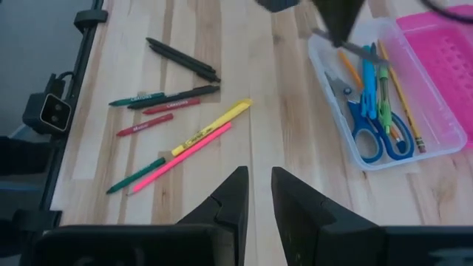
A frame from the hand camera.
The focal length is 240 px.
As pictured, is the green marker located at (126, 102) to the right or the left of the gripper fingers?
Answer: Left
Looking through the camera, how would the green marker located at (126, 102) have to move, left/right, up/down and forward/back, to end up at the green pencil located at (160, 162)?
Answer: Right 66mm; down 88mm; back 40mm
